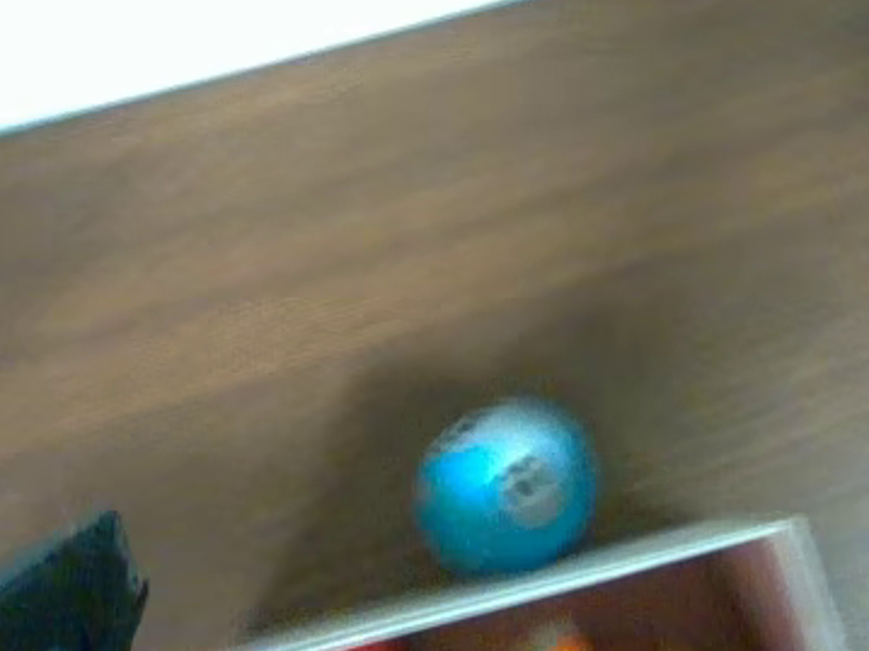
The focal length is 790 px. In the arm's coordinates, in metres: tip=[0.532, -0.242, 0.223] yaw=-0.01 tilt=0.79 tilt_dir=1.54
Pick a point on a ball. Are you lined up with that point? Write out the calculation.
Ball: at (536, 509)
Spot straight below the gripper: (506, 544)
Error right in the picture: about 0.010 m
Error up in the picture: about 0.011 m
Picture right, in the arm's axes = (cos(yaw), sin(yaw)) = (cos(-0.01), sin(-0.01)) = (1.000, -0.010)
Picture up, in the arm's axes = (-sin(yaw), cos(yaw)) = (0.010, 1.000)
Move = error right * picture right + error up * picture up = 0.010 * (1.000, -0.010) + 0.011 * (0.010, 1.000) = (0.010, 0.011) m
Goal = tip + move = (0.532, -0.242) + (0.010, 0.011) = (0.542, -0.231) m
Distance to move = sqrt(0.010^2 + 0.011^2) = 0.015 m
Lined up (within 0.02 m)? 0.015 < 0.02, so yes
